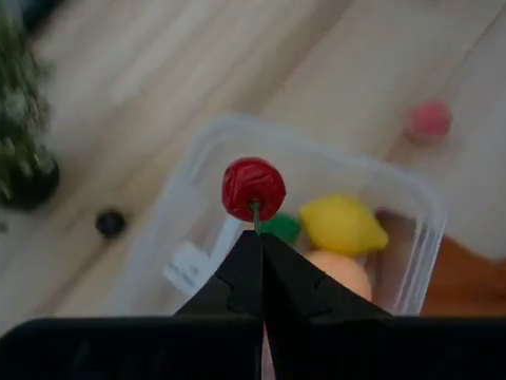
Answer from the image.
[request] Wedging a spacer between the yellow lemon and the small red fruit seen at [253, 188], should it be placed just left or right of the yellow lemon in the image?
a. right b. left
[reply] b
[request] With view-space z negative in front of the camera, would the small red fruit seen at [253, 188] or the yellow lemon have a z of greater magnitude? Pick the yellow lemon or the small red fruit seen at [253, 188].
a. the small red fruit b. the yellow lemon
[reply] b
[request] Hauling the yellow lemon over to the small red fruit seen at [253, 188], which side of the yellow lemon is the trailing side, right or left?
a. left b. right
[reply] b
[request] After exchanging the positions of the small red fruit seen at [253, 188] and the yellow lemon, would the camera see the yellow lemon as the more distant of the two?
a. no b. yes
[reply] a
